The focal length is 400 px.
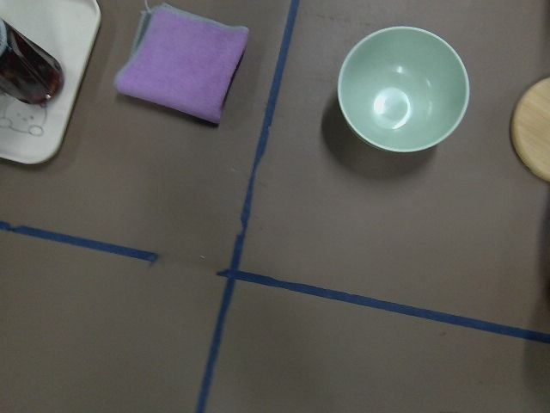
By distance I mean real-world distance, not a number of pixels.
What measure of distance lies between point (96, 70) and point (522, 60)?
1.670 feet

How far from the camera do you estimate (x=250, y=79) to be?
474 mm

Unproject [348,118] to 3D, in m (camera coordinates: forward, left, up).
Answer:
(0.407, -0.074, 0.089)

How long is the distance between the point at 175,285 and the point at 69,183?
0.569 feet

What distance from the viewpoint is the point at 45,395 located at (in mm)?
437

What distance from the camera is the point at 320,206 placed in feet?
1.49

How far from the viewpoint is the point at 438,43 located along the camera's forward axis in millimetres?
419

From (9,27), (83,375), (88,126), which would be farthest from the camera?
(88,126)

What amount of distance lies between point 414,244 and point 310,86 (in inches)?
8.64

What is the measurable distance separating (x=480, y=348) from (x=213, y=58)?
1.448 ft

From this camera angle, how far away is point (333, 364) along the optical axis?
0.43 meters

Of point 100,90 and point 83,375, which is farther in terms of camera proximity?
point 100,90

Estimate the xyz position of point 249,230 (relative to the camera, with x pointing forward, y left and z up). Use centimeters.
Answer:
(45.4, 3.0, -2.8)

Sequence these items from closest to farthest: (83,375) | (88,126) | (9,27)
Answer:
(9,27) → (83,375) → (88,126)

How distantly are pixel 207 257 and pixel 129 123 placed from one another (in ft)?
0.61

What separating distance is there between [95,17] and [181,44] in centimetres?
11.6

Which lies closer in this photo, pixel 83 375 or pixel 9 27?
pixel 9 27

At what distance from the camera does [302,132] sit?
0.47 metres

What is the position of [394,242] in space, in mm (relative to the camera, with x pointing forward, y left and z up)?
(449, -134, -42)

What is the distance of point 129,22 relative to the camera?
486 millimetres

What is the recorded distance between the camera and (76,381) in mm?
438

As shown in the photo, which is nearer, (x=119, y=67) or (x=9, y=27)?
(x=9, y=27)

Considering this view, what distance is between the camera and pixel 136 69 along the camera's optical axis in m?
0.46
